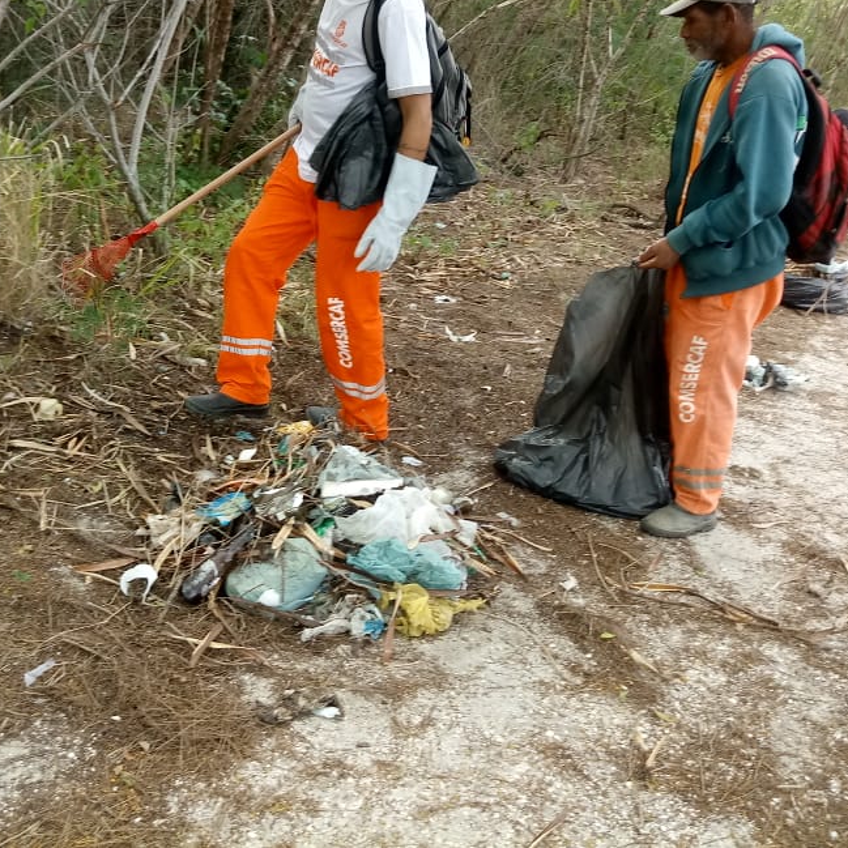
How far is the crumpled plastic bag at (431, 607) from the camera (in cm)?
284.2
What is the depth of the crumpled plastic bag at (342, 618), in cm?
280.5
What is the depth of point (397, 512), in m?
3.064
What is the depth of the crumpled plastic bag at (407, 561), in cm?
294.3
